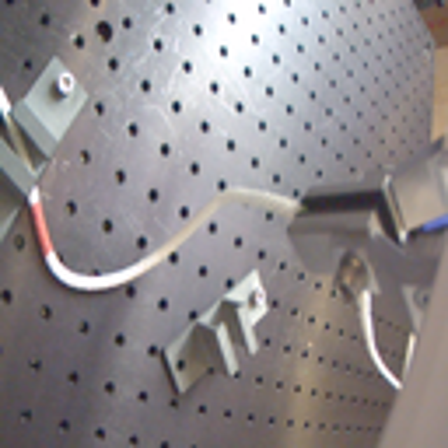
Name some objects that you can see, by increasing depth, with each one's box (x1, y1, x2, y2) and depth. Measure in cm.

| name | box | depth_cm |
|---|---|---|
| gray metal connector block | [14, 56, 88, 158] | 11.5 |
| gray metal bracket | [164, 270, 270, 392] | 24.4 |

